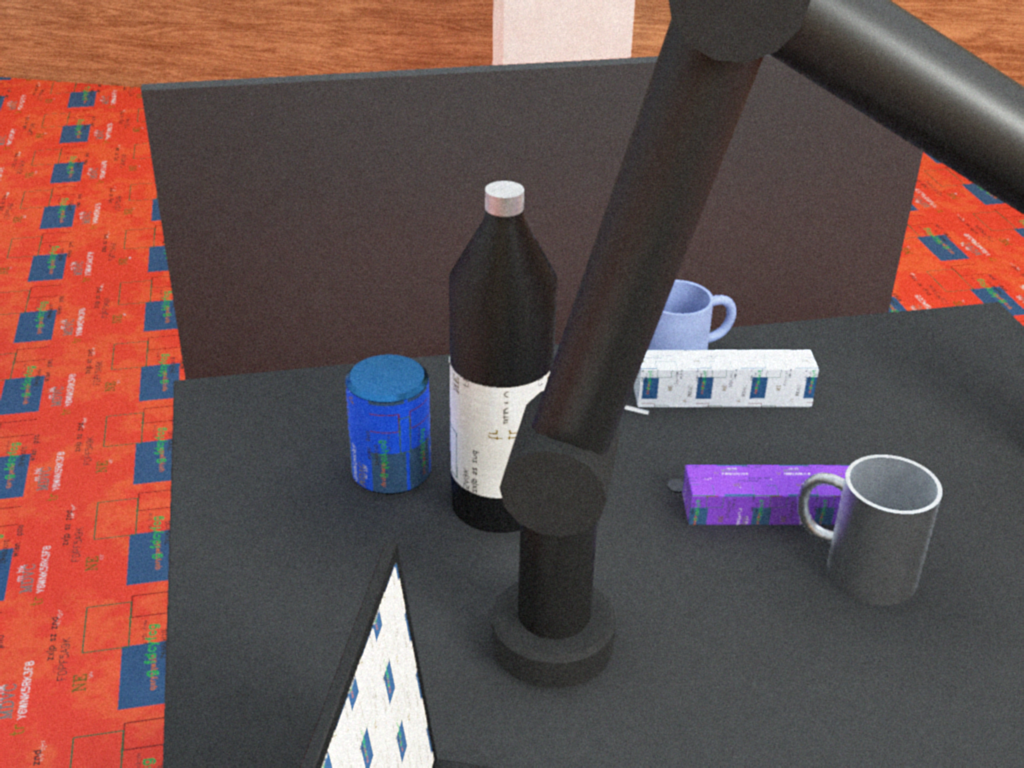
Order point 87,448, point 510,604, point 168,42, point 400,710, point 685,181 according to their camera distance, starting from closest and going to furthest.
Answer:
point 685,181
point 400,710
point 510,604
point 87,448
point 168,42

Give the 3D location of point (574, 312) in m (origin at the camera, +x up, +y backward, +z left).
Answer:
(0.046, -0.809, -0.040)

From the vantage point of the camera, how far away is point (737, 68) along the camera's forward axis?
0.688 meters

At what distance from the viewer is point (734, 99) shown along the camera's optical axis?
0.701 meters

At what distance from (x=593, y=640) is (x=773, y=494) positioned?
24.7 centimetres

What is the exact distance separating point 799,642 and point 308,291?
2.610 feet

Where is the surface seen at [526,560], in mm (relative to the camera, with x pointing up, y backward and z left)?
(-130, -923, -11)

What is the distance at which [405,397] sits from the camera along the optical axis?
1.088m

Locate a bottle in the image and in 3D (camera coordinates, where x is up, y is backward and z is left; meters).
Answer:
(496,351), at (0.026, -0.998, 0.012)

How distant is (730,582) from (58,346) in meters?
2.019

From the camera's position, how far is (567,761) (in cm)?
89.9

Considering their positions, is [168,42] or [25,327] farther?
[168,42]

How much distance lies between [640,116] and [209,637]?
1.788 ft

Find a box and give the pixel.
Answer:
[726,378]

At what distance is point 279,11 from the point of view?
12.285 feet

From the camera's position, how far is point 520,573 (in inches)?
37.00

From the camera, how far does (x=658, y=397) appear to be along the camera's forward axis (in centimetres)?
126.2

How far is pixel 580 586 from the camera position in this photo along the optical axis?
92.9 centimetres

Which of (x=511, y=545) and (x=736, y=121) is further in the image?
(x=511, y=545)
